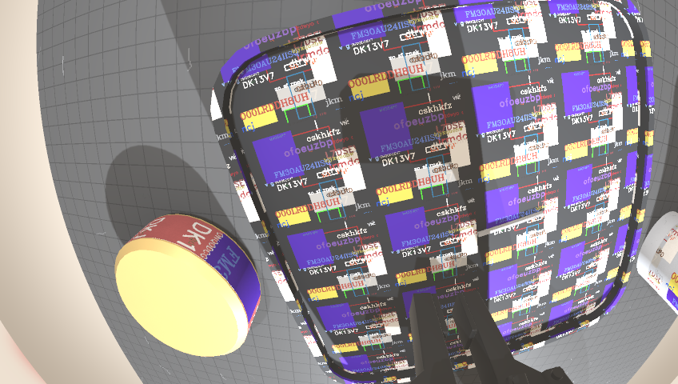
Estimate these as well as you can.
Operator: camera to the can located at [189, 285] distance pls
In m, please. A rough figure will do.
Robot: 0.13 metres
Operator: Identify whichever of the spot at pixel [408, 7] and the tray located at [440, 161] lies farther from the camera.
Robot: The tray located at [440, 161]
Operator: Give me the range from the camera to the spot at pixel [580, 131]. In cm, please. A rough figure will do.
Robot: 12 centimetres
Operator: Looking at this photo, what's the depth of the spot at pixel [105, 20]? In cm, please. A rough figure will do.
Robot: 12 centimetres
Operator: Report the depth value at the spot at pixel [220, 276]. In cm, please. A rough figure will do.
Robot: 13 centimetres
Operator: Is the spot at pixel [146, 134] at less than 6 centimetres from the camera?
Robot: No
